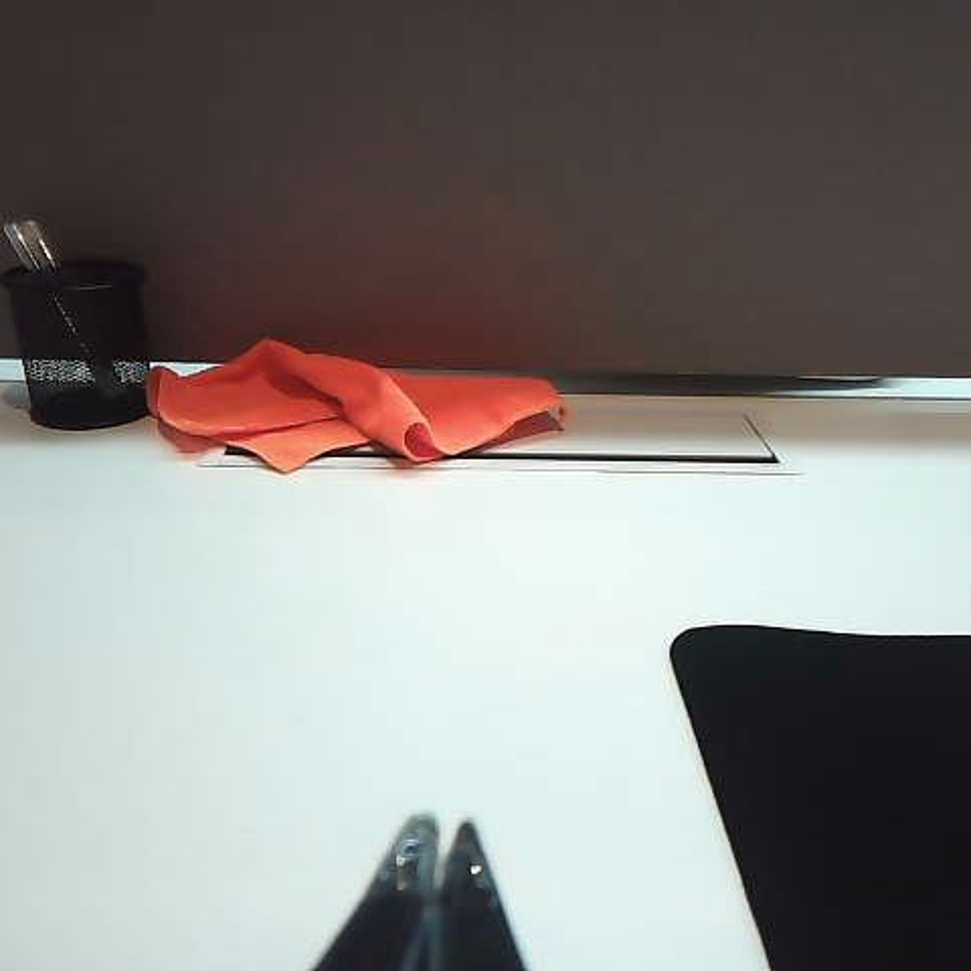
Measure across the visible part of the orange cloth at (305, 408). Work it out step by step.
Physical span ≈ 25.5 cm
Opposite edges: (147, 385), (497, 437)
Span in pixels = √((497 - 147)² + (437 - 385)²) = 354 px
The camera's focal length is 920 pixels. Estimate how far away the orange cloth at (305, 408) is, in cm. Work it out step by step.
Depth = focal length × physical span / span in pixels = 920 × 25.5 / 354 = 66.3 cm
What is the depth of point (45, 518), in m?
0.517
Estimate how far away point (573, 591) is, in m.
0.466
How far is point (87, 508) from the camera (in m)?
0.532
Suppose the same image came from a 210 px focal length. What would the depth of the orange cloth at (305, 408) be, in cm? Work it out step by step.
Depth = focal length × physical span / span in pixels = 210 × 25.5 / 354 = 15.1 cm
